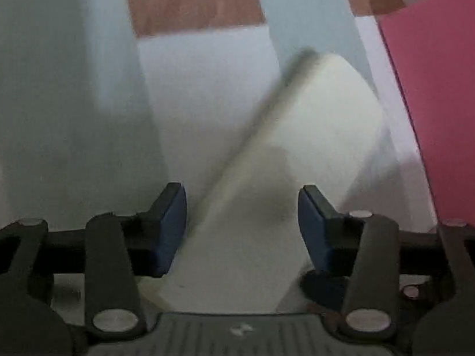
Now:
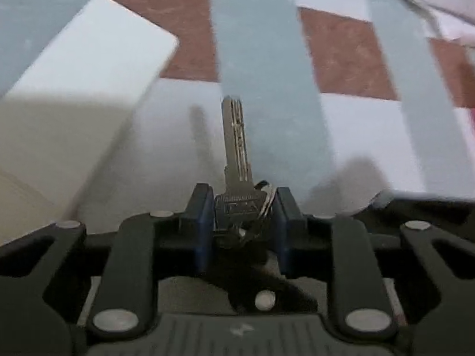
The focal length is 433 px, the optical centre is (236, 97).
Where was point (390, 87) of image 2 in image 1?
[254, 6]
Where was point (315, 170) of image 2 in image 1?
[129, 163]
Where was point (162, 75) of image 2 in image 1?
out of view
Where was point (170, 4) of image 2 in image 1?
out of view
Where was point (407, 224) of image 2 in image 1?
on the gripper
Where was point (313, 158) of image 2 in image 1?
[126, 146]
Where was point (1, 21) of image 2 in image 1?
out of view
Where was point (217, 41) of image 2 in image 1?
out of view
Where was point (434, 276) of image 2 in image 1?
on the gripper
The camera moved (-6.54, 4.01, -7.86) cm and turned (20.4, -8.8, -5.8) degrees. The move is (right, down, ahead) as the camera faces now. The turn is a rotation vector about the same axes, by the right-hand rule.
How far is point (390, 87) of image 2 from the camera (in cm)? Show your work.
Same point in image 1: (254, 6)
Lens distortion: too large to triangulate
Estimated depth ≈ 29.0 cm
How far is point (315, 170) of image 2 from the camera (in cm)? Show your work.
Same point in image 1: (129, 163)
Lens distortion: small
With the camera's turn undone = (129, 163) rotated by (-20.4, 8.8, 5.8) degrees = (174, 323)
Shift in y = 323 − 170 = 153 px
Pixels from centre = 323 − 97 = 226 px
Depth = (focal length × move down − pixels from centre × move ahead) ÷ shift = (433 × 4.01 − 226 × (-7.86)) ÷ 153 = (1736.33 − (-1776.36)) ÷ 153 = 3512.69 ÷ 153 = 23.0 cm
